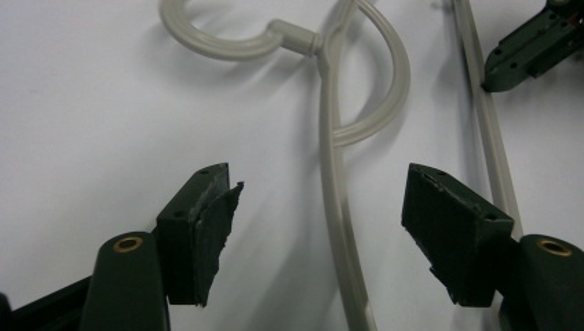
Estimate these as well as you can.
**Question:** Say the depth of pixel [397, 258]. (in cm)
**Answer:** 13.8 cm

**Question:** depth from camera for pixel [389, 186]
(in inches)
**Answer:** 6.1 in

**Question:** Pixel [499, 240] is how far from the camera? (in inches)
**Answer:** 2.7 in

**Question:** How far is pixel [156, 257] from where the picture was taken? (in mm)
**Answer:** 62 mm

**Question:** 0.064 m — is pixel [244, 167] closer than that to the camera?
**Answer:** no

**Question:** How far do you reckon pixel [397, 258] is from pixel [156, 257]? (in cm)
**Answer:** 11.1 cm

